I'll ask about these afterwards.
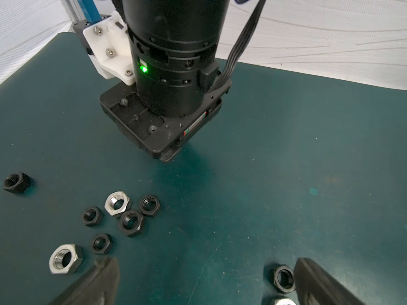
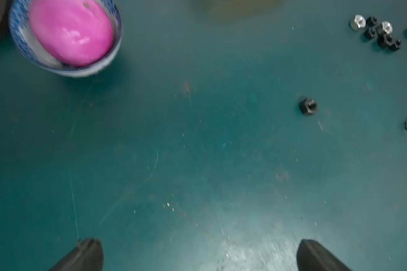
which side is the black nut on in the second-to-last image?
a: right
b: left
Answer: b
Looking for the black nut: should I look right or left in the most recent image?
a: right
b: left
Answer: a
